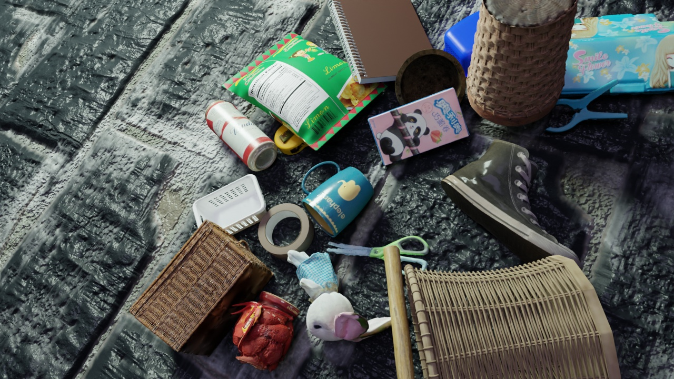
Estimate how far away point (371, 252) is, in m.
0.781
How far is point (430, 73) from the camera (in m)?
0.832
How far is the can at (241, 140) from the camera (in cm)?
93.3
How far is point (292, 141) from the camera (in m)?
0.907
